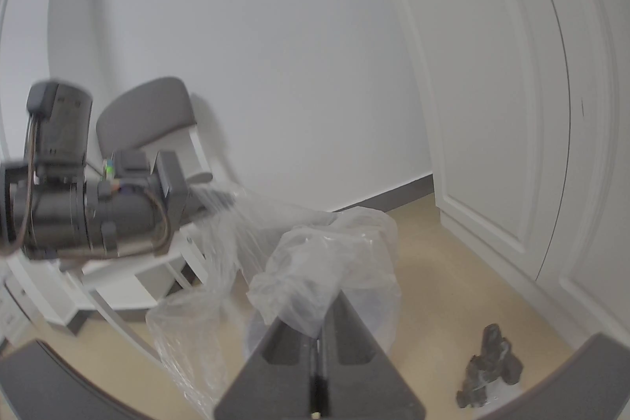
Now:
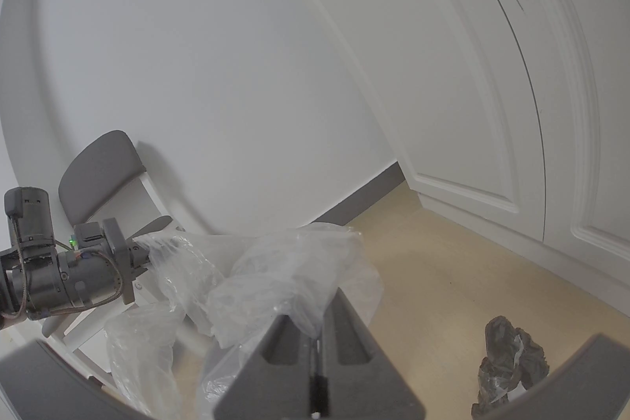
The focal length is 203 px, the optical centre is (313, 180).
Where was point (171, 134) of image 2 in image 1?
[227, 94]
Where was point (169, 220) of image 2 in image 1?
[210, 177]
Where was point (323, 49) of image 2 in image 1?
[392, 54]
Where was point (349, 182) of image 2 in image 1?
[380, 183]
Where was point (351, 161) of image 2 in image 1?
[388, 165]
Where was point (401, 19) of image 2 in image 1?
[488, 71]
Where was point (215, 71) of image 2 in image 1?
[286, 46]
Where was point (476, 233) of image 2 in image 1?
[482, 259]
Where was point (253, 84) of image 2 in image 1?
[320, 69]
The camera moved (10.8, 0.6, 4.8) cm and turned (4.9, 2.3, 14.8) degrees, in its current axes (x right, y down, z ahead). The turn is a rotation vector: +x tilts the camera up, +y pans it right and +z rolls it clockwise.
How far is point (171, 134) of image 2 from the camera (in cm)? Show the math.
In image 1: (227, 94)
Lens distortion: too large to triangulate
Depth by eye ≈ 60.8 cm
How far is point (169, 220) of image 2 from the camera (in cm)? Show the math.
In image 1: (210, 177)
Lens distortion: too large to triangulate
Depth by eye ≈ 53.9 cm
